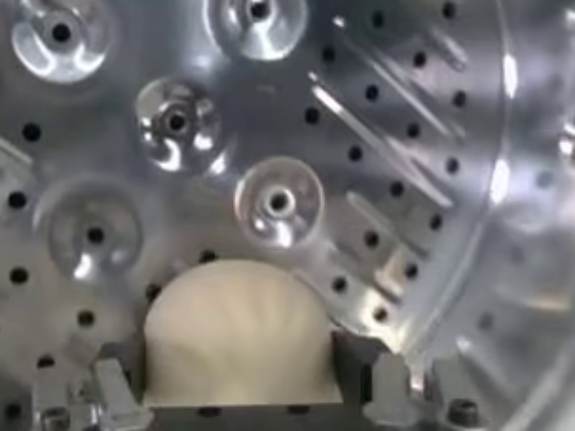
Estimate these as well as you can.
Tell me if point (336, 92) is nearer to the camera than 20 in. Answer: Yes
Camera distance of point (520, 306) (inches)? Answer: 10.1 in
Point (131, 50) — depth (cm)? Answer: 22.2 cm
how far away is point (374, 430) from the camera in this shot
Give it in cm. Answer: 15.8 cm
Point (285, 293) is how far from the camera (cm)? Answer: 23.5 cm
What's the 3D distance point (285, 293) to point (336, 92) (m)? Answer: 0.083 m
